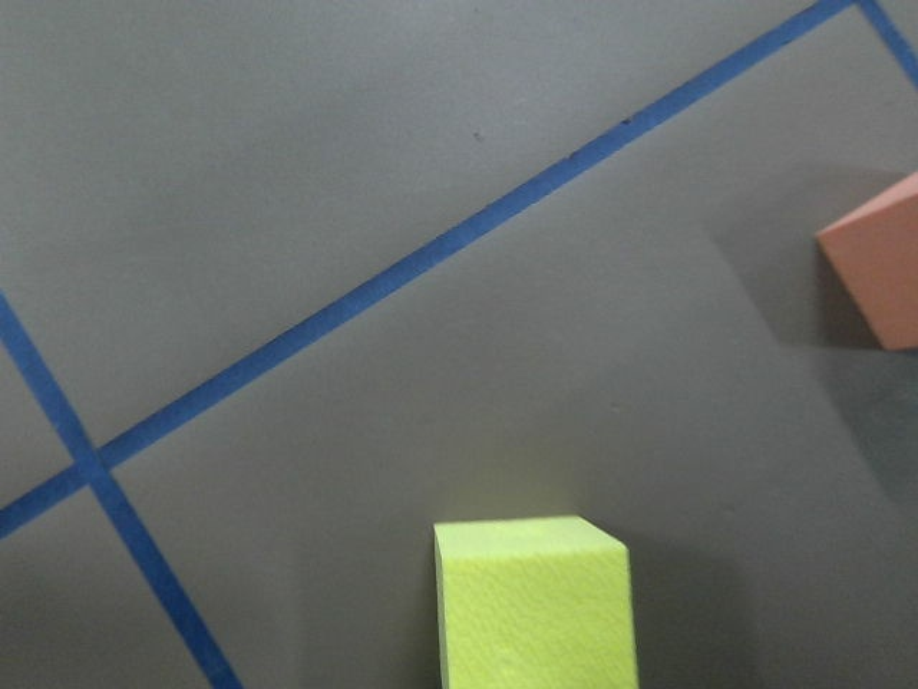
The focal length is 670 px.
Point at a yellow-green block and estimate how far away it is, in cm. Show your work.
Position in the image: (534, 592)
Opposite edges: (440, 609), (630, 601)
Size in pixels = sqrt((630 - 440)**2 + (609 - 601)**2) = 190 px
Physical size ~ 6.0 cm
Distance from the camera = focal length * physical size / size in pixels = 670 * 6.0 / 190 = 21.2 cm
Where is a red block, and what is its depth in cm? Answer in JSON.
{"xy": [871, 244], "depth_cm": 27.2}
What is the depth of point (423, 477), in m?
0.27
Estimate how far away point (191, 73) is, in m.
0.28
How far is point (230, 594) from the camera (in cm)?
26.1
